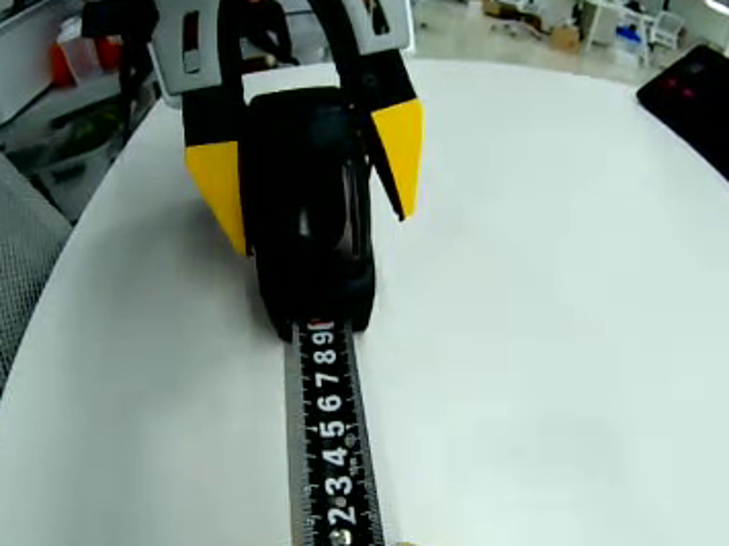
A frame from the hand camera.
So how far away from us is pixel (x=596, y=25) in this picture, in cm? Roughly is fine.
308
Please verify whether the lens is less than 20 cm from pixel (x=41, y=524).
yes
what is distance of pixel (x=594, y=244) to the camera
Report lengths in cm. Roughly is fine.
23
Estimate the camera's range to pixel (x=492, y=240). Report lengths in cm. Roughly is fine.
23
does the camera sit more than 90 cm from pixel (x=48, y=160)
yes
